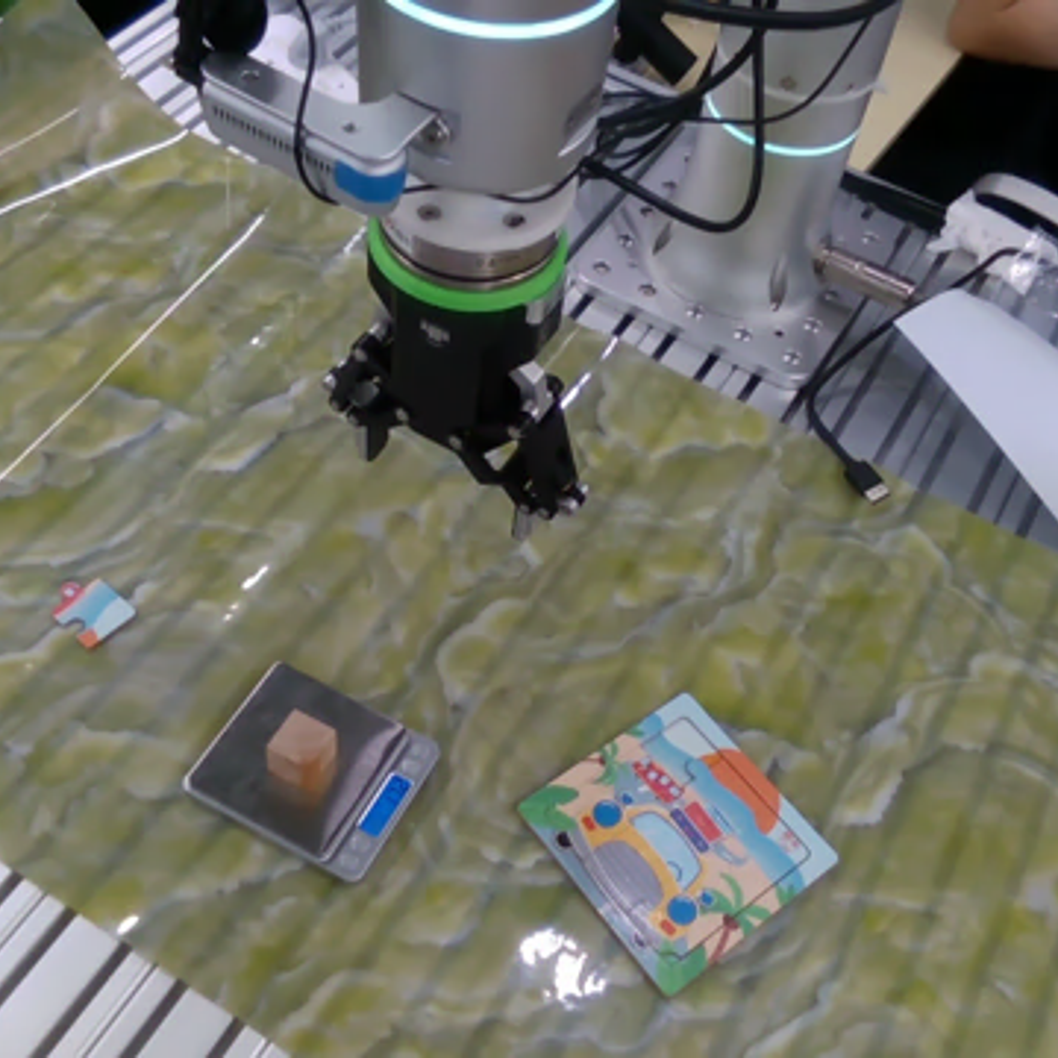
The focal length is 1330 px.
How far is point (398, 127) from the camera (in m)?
0.508
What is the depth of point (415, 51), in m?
0.480
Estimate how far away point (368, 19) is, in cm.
50.2
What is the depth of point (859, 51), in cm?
95.4
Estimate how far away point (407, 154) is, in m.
0.515
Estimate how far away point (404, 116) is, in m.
0.502
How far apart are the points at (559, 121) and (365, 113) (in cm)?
8.0
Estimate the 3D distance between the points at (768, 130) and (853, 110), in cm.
6.5
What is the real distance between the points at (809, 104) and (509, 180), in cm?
54.2
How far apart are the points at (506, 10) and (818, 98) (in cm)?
58.3
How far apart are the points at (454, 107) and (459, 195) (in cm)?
4.1
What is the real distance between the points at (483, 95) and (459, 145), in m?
0.024
